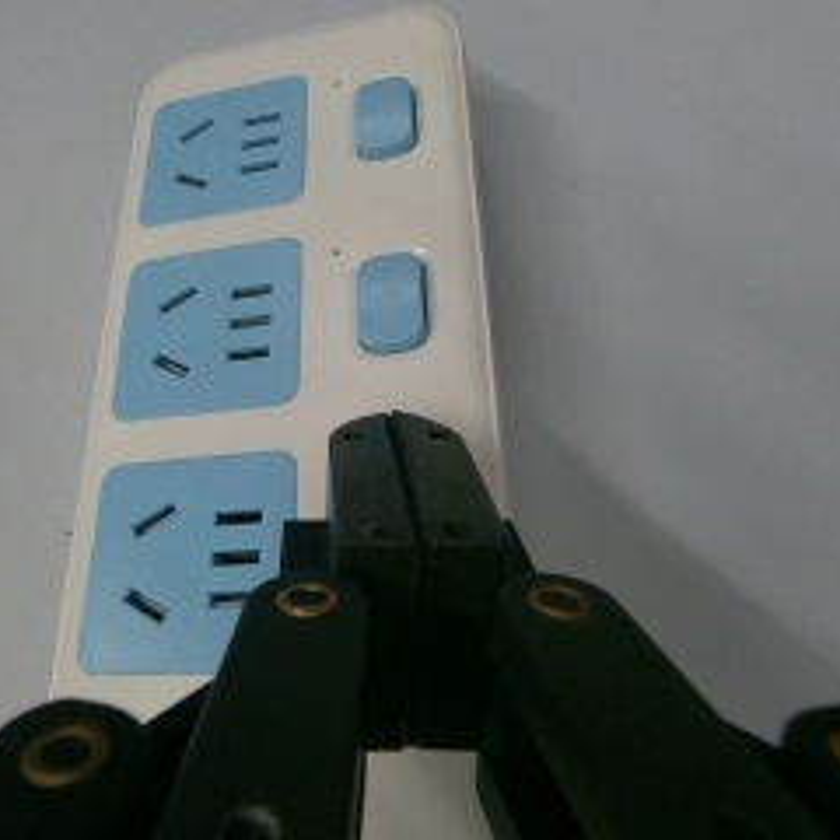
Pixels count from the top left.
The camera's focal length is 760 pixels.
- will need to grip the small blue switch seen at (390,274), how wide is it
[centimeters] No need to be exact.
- Roughly 1 cm.
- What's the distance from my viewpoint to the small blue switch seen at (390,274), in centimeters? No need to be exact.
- It's about 13 cm away.
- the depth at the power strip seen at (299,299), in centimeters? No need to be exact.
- The depth is 13 cm.
